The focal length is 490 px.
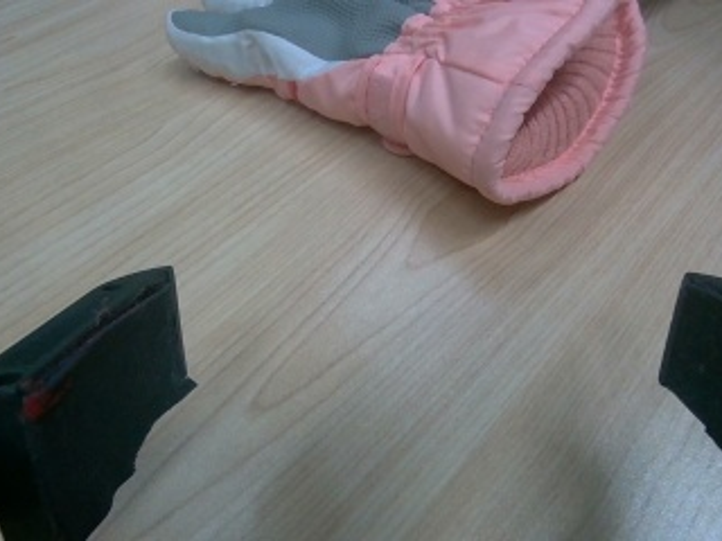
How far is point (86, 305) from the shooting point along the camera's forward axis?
0.07 m

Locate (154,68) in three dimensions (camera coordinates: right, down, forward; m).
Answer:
(-0.101, -0.099, 0.241)

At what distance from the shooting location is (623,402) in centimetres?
11.4

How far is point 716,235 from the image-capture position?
0.460ft

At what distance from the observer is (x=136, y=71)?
242mm

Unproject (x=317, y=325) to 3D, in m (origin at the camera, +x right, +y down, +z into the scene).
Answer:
(-0.012, 0.015, 0.138)

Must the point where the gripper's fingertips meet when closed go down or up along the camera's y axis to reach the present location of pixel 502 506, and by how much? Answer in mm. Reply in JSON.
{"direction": "down", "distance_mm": 43}

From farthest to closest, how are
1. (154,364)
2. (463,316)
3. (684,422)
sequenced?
(463,316)
(684,422)
(154,364)

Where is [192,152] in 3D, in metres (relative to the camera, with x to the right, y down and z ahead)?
(-0.066, -0.047, 0.195)

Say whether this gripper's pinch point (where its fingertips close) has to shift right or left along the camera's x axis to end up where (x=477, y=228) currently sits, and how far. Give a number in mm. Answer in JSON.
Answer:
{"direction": "right", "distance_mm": 23}

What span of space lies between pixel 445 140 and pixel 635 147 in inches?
2.98

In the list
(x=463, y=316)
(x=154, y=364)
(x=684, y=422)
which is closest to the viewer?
(x=154, y=364)

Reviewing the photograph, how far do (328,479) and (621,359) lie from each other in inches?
3.06

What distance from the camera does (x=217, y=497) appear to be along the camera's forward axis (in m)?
0.11

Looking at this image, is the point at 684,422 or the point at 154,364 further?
the point at 684,422

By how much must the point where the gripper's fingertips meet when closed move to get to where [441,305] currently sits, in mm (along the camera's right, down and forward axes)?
(9, 2, 23)

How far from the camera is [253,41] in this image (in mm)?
197

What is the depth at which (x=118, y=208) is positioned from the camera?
17.9 centimetres

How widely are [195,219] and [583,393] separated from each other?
0.13 m

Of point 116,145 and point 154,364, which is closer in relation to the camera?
point 154,364

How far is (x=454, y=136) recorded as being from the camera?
13.9 cm

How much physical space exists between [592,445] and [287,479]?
0.07m

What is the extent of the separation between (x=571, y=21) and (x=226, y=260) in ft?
0.40

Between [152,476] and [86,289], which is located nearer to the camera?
[152,476]

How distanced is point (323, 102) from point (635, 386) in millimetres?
139

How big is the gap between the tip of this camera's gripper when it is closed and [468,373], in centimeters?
2.5

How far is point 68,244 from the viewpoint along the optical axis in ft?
0.56
